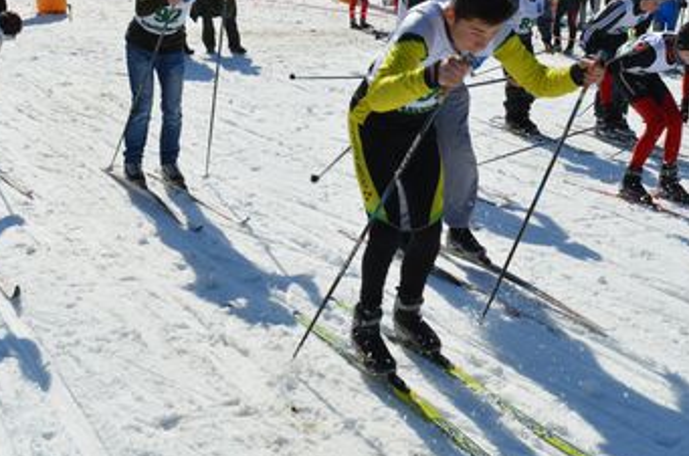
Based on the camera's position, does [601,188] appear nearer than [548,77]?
No

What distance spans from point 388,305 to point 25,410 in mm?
1846

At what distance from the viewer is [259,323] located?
4.27 m

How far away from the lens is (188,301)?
4509 mm

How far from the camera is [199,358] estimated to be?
390cm

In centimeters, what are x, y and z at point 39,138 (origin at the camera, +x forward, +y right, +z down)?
(766, -271, -81)

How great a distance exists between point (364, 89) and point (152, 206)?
2744 mm

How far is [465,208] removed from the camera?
5078mm

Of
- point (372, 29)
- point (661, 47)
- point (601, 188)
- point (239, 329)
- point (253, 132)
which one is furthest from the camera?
point (372, 29)

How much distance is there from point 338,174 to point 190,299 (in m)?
2.69

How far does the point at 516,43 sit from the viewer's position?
3.70 m

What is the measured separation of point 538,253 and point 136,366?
2.74m

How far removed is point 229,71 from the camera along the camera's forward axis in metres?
11.5

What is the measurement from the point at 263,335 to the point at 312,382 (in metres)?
0.51

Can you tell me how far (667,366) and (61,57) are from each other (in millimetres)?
9944

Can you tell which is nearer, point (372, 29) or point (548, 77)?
point (548, 77)

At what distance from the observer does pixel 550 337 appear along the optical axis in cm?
423

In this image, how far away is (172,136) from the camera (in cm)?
632

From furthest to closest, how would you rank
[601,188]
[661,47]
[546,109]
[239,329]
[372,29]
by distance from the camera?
1. [372,29]
2. [546,109]
3. [601,188]
4. [661,47]
5. [239,329]

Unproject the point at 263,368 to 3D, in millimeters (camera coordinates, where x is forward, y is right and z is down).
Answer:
(3829, -353, 615)

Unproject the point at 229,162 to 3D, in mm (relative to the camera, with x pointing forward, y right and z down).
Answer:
(7261, -978, -566)

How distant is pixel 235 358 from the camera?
3.91m
